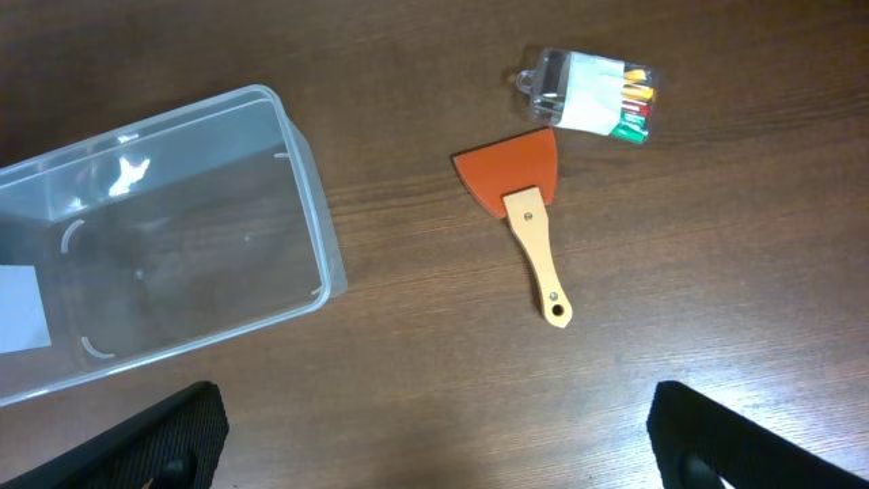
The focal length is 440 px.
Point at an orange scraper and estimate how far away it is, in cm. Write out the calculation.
Position in the image: (508, 170)
Edge pixels: (501, 142), (558, 326)
Size in pixels = √((558 − 501)² + (326 − 142)²) = 193 px
Physical size ≈ 18.0 cm
Distance = focal length × physical size / size in pixels = 440 × 18.0 / 193 = 41.0 cm
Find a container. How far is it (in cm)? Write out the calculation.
Position in the image: (589, 90)
Edge pixels: (516, 79), (652, 106)
Size in pixels = √((652 − 516)² + (106 − 79)²) = 139 px
Physical size ≈ 12.6 cm
Distance = focal length × physical size / size in pixels = 440 × 12.6 / 139 = 39.9 cm
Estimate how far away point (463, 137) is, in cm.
43.4
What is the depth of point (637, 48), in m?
0.430
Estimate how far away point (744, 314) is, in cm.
39.9
